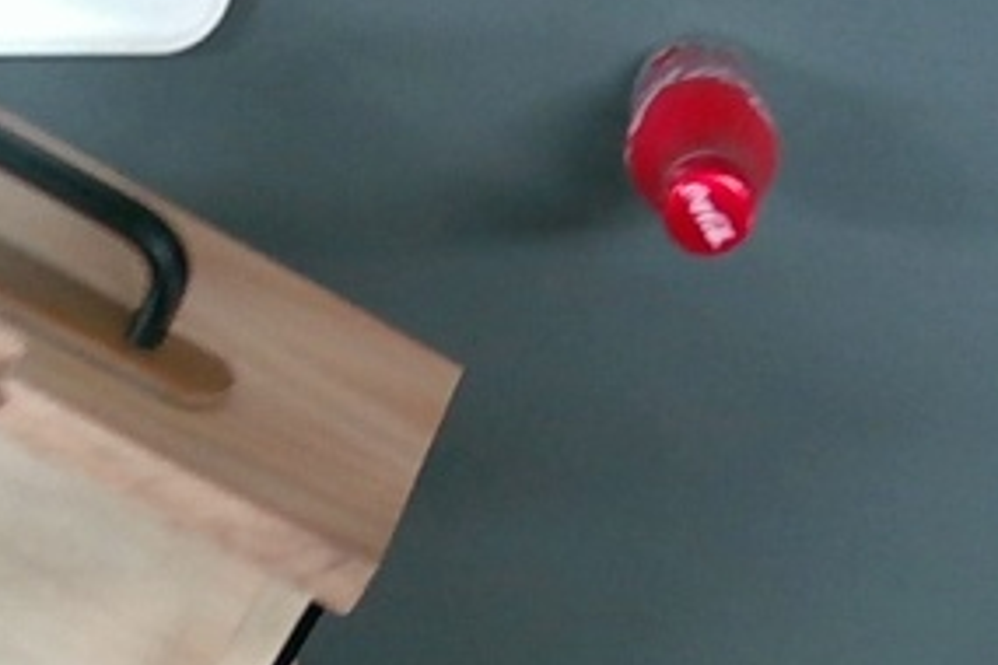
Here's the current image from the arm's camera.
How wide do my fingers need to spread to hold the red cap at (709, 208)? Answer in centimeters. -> About 2.7 centimeters.
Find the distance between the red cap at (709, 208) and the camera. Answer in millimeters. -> It's about 403 millimeters away.
